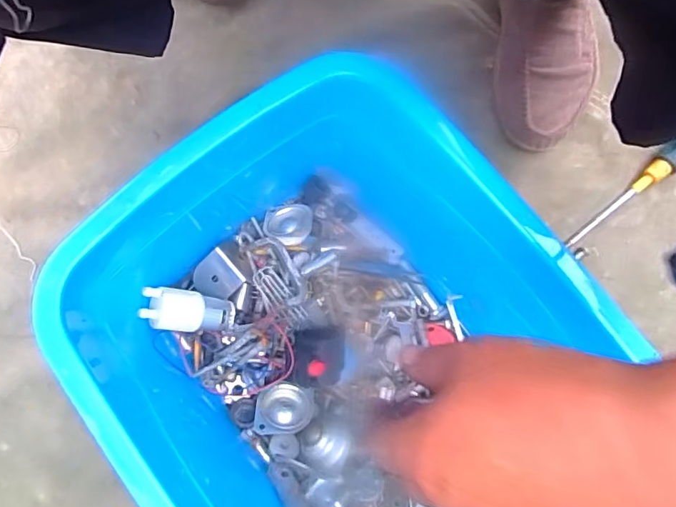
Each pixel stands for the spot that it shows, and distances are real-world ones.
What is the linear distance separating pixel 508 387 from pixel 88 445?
43.1 cm

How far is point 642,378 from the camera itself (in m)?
0.180

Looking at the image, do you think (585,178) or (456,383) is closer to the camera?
(456,383)

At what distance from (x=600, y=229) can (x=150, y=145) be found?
469 millimetres

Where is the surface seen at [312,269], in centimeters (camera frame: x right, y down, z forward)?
(-2.6, 1.4, 48.9)

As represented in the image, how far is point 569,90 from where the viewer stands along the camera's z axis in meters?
0.545

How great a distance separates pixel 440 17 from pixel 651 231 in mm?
316

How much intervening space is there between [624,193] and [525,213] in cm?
28.9

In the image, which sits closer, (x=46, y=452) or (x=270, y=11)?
(x=46, y=452)

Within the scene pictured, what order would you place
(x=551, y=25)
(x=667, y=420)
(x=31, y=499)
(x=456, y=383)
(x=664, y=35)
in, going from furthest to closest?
(x=551, y=25) → (x=31, y=499) → (x=664, y=35) → (x=456, y=383) → (x=667, y=420)

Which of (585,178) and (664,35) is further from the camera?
(585,178)

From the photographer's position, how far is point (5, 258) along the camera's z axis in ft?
1.595

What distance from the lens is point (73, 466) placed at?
47.5 cm

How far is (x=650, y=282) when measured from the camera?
0.574 m

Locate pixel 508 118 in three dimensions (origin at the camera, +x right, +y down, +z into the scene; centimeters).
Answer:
(17.2, -14.0, 54.7)

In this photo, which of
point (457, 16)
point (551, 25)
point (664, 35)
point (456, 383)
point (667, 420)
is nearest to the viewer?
point (667, 420)

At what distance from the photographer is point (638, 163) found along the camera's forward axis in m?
0.568

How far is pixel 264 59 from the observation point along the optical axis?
55.0cm

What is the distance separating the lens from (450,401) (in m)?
0.219

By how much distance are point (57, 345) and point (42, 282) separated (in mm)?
38

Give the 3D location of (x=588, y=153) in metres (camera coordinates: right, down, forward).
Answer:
(0.258, -0.106, 0.568)

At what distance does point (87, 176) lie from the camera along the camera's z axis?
499mm

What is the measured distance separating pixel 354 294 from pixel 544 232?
0.202 m
